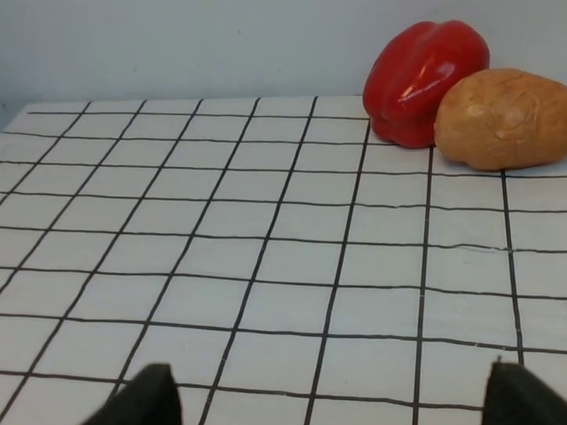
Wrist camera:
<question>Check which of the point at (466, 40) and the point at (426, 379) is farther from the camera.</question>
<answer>The point at (466, 40), by depth.</answer>
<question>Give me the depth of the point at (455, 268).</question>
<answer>The camera is 38 cm from the point at (455, 268).</answer>
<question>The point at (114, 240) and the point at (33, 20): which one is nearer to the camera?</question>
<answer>The point at (114, 240) is in front.</answer>
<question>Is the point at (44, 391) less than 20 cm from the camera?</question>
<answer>No.</answer>
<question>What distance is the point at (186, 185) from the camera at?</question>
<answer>Its depth is about 48 cm.</answer>
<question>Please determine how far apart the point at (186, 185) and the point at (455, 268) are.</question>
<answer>They're about 19 cm apart.</answer>
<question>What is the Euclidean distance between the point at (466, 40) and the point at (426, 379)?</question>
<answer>Somewhere around 25 cm.</answer>
